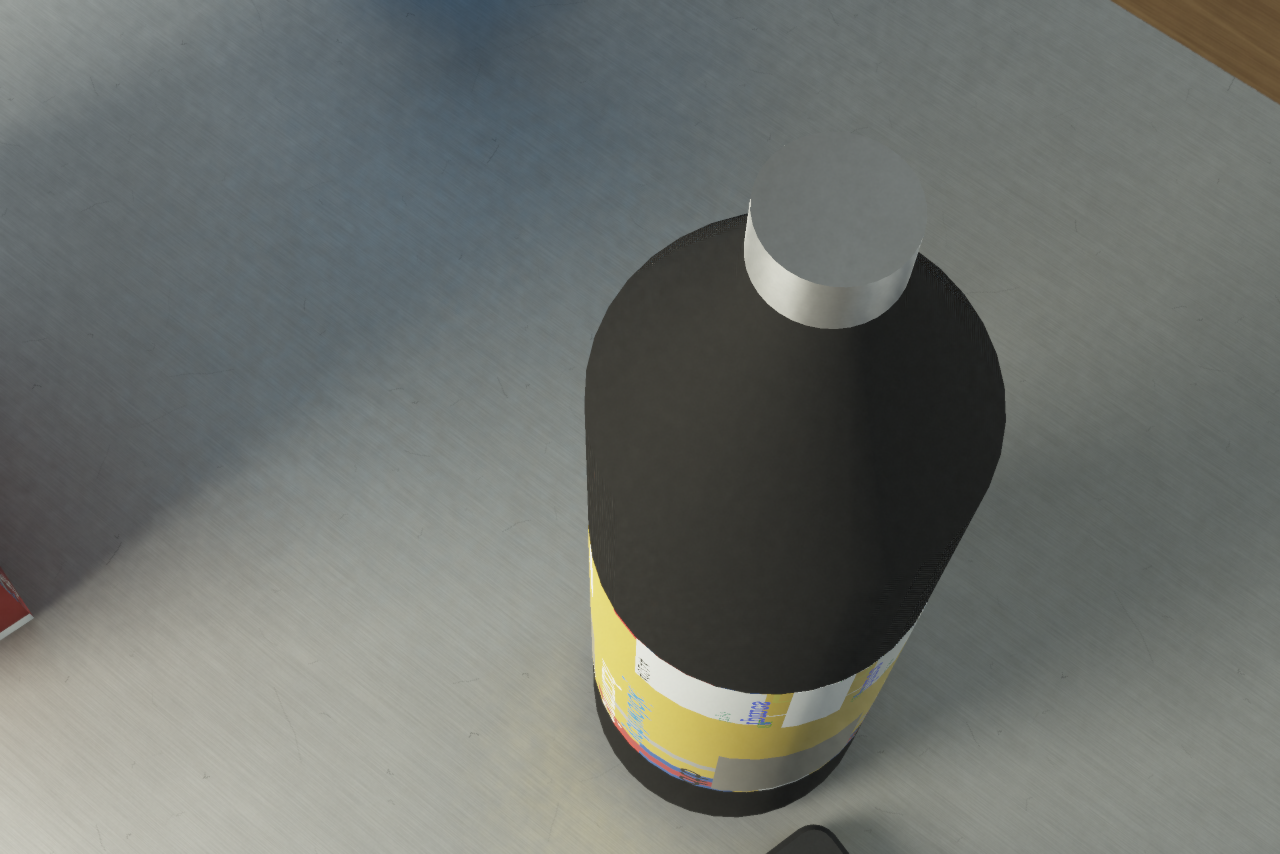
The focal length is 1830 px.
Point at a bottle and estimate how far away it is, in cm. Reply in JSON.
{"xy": [778, 475], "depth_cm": 34.5}
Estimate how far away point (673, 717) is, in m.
0.480
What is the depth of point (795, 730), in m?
0.473
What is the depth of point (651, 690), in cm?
47.1
